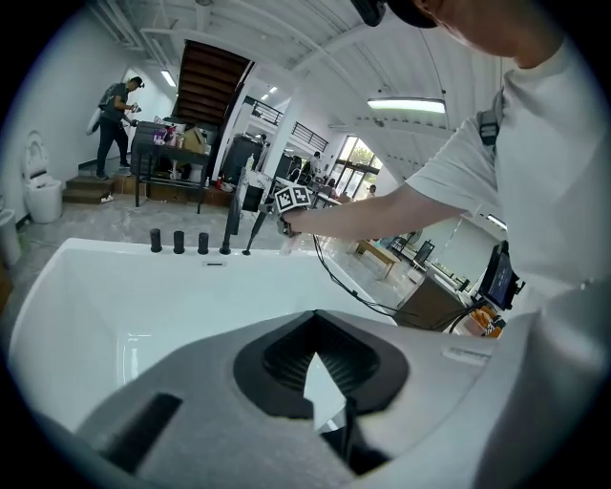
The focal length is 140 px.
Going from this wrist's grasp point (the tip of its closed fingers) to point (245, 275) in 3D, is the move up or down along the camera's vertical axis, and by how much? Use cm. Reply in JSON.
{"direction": "down", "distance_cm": 10.0}

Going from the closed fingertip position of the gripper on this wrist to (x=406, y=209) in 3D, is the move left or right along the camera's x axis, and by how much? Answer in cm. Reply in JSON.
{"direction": "right", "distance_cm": 20.3}

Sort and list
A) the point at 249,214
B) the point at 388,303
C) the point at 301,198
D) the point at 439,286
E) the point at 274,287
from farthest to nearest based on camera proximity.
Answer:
the point at 249,214, the point at 388,303, the point at 439,286, the point at 274,287, the point at 301,198

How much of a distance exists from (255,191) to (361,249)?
2665 mm

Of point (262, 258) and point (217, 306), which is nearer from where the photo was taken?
point (217, 306)

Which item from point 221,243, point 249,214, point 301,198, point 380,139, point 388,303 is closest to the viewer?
point 301,198

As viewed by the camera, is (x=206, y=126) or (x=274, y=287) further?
(x=206, y=126)

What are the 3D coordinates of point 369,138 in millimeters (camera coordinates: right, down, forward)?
(1635, -2859, 3306)

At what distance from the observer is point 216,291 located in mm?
496

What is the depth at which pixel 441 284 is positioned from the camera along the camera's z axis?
1.070 m

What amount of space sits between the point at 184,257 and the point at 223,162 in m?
2.811

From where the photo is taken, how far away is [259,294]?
583mm

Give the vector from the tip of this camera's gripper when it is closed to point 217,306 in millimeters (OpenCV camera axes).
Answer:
(-349, 179, 341)

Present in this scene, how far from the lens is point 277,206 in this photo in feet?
1.462

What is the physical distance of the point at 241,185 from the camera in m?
2.105

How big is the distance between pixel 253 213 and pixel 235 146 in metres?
1.308

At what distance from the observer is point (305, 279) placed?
2.546ft

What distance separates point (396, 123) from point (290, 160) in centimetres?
238.9

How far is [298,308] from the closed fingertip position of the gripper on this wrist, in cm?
55.2

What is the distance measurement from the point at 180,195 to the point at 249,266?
7.913ft

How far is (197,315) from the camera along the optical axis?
378mm

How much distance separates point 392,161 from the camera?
4084mm

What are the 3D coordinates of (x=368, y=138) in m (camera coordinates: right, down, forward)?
(1.595, -2.860, 3.274)

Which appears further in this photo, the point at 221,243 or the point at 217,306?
the point at 221,243

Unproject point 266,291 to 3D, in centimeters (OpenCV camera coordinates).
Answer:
(-19.5, 22.0, 61.2)

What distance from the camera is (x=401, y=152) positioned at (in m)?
3.286

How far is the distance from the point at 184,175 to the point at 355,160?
215.18 inches
